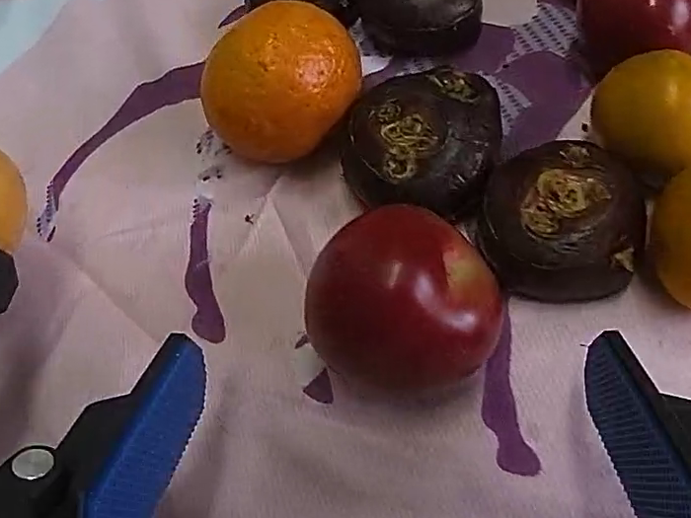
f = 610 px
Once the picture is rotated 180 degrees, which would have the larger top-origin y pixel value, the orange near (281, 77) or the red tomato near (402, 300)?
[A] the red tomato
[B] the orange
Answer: [B]
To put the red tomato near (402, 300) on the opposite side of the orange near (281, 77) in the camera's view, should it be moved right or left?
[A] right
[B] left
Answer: [B]
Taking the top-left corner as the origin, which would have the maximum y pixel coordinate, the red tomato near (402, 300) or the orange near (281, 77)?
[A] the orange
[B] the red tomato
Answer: [B]
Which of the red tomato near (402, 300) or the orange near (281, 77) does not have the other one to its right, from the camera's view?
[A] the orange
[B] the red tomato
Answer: [B]
